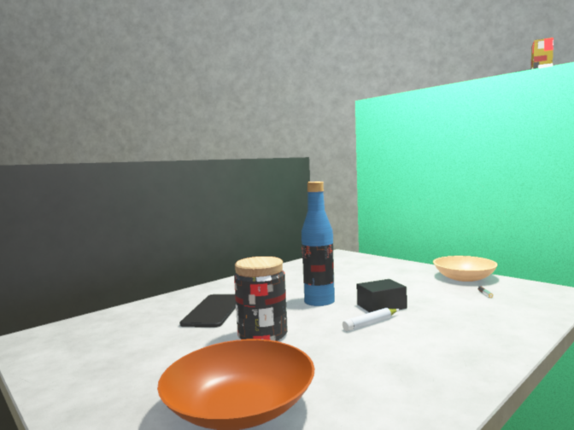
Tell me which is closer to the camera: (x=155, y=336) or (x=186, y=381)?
(x=186, y=381)

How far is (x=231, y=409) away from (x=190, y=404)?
0.150 ft

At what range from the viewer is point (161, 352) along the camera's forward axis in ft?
1.997

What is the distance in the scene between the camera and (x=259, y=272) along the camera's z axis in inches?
23.65

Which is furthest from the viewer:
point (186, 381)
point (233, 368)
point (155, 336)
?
point (155, 336)

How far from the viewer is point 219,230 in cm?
111.6

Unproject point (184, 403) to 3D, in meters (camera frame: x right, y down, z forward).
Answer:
(-0.111, 0.205, 0.449)

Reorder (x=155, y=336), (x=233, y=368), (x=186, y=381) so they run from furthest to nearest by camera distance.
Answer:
1. (x=155, y=336)
2. (x=233, y=368)
3. (x=186, y=381)

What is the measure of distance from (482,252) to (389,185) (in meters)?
0.326

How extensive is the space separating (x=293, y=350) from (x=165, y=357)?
201mm

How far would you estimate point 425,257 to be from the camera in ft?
3.850

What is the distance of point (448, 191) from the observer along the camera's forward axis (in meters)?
1.099

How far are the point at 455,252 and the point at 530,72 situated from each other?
18.68 inches

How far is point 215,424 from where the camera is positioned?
382 mm

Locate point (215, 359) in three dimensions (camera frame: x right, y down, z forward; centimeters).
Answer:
(-9.0, 18.4, 52.4)

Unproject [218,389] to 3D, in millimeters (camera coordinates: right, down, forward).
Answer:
(-82, 208, 492)

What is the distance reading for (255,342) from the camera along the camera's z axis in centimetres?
53.9

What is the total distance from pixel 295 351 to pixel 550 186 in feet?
2.472

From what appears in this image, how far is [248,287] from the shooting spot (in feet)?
1.979

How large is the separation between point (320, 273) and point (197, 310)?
235 mm

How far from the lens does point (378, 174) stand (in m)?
1.262

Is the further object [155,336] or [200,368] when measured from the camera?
[155,336]
